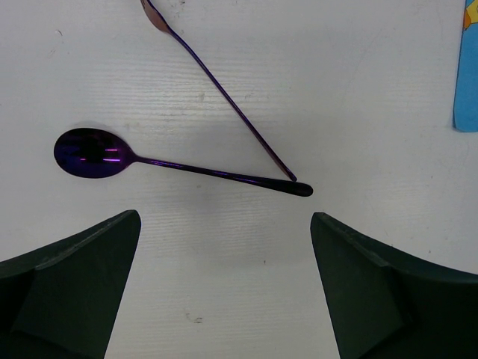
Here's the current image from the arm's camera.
Prompt: From the camera's view, would pushing the purple spoon seen at column 93, row 153 on its left side make it slide toward the thin purple fork seen at column 216, row 83?
Response: yes

Prompt: In a left-right mirrored copy of the photo, which side of the purple spoon seen at column 93, row 153 is the thin purple fork seen at column 216, row 83 on, right or left?
Response: left

